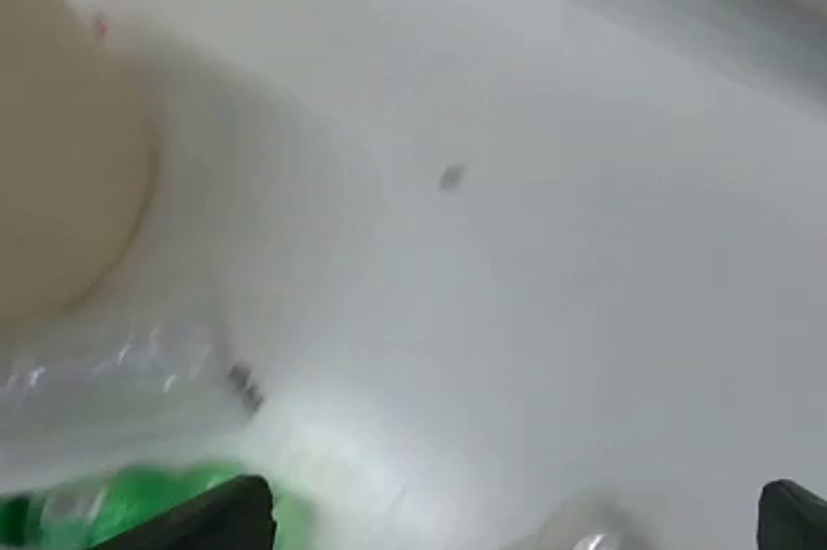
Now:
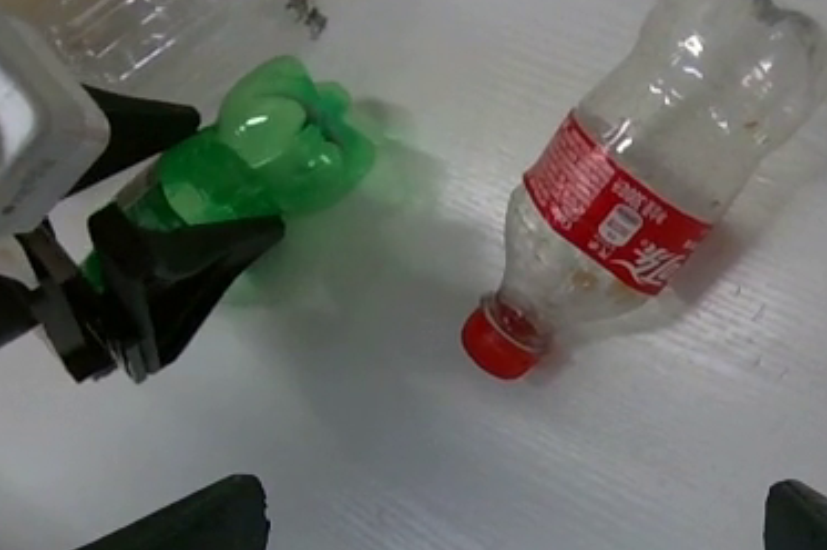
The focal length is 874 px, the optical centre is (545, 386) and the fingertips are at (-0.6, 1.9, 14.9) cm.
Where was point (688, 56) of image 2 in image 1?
out of view
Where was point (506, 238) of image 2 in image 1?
out of view
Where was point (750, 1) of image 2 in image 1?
[622, 535]
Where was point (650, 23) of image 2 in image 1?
[547, 526]
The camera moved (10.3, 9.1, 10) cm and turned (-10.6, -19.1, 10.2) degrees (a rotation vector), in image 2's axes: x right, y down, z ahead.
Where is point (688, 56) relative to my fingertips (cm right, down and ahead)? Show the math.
In image 1: out of view, so can't triangulate
Estimated depth ≈ 26.2 cm
Right of the camera = (x - centre x) × depth / focal length = (688 - 545) × 26.2 / 874 = 4.3 cm
Down from the camera = (y - centre y) × depth / focal length = (56 - 386) × 26.2 / 874 = -9.9 cm
From the fingertips = (right, down, depth) - fingertips = (4.3, -9.9, 26.2) - (-0.6, 1.9, 14.9) = (4.9, -11.8, 11.3) cm
Between the fingers? no
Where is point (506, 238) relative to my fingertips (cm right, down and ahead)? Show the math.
In image 1: out of view, so can't triangulate
Estimated depth ≈ 30.5 cm
Right of the camera = (x - centre x) × depth / focal length = (506 - 545) × 30.5 / 874 = -1.4 cm
Down from the camera = (y - centre y) × depth / focal length = (238 - 386) × 30.5 / 874 = -5.2 cm
From the fingertips = (right, down, depth) - fingertips = (-1.4, -5.2, 30.5) - (-0.6, 1.9, 14.9) = (-0.8, -7.1, 15.6) cm
Between the fingers? no
